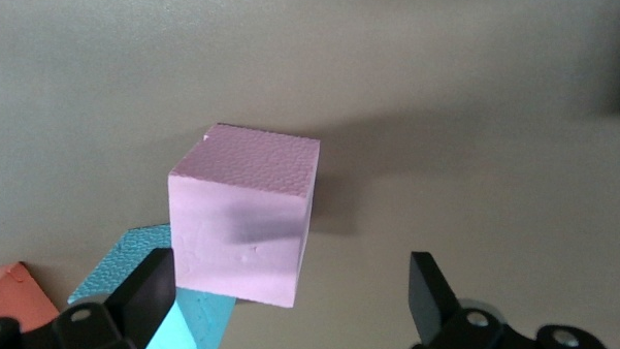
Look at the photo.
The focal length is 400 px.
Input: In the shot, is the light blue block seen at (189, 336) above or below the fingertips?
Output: below
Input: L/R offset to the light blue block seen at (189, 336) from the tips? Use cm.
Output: 5.6 centimeters to the left
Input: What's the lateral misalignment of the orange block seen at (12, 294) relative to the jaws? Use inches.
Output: 7.6 inches to the left
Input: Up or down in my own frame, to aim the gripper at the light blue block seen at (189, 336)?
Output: down
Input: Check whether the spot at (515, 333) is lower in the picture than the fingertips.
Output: yes
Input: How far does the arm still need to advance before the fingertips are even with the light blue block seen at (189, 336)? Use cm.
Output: about 3.7 centimeters
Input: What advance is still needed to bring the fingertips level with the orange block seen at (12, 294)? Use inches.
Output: about 3.7 inches
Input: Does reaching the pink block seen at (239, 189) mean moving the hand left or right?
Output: left
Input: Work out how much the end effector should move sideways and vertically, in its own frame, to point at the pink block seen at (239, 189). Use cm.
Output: 2.3 centimeters to the left and 3.3 centimeters up
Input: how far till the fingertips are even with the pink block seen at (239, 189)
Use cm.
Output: about 0.7 centimeters
